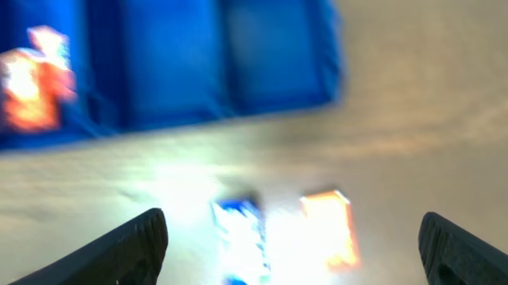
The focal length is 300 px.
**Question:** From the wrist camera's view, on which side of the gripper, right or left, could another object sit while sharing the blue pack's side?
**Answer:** left

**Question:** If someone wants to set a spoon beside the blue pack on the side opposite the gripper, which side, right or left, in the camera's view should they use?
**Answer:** left

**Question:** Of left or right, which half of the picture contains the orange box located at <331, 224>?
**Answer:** right

